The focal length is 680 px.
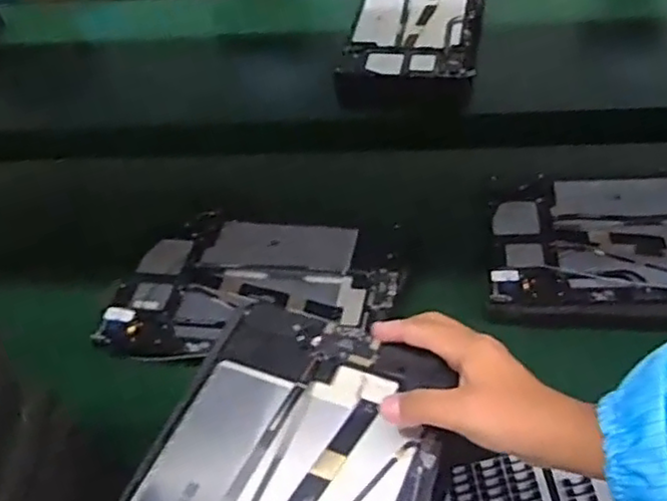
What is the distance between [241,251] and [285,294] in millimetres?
71

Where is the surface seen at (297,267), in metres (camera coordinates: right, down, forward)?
(-0.031, 0.015, 0.614)

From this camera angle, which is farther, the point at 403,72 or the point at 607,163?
the point at 403,72

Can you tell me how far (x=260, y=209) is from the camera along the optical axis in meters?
0.664

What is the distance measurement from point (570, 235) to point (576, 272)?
44 mm

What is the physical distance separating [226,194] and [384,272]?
0.184m

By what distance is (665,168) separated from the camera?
0.640m

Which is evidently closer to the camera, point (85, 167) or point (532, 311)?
point (532, 311)

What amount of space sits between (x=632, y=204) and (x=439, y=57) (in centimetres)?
30.4

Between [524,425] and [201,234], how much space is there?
1.324ft

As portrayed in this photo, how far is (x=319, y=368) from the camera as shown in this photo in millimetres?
409

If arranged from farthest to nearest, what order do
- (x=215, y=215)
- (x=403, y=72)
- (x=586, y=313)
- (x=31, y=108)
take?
(x=31, y=108), (x=403, y=72), (x=215, y=215), (x=586, y=313)

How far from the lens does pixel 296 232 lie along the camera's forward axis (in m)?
0.645

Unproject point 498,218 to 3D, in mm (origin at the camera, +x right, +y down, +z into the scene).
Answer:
(152, -29, 605)

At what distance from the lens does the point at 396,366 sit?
40.2 centimetres

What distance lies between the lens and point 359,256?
23.97 inches

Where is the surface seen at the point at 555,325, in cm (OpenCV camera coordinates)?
(18.4, 6.3, 54.5)

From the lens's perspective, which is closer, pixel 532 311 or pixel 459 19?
pixel 532 311

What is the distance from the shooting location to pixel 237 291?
23.72 inches

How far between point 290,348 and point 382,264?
0.193 metres

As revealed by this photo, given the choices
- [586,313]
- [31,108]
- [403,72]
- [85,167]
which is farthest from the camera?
[31,108]

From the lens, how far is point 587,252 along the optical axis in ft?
1.875

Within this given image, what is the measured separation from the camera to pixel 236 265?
24.52 inches
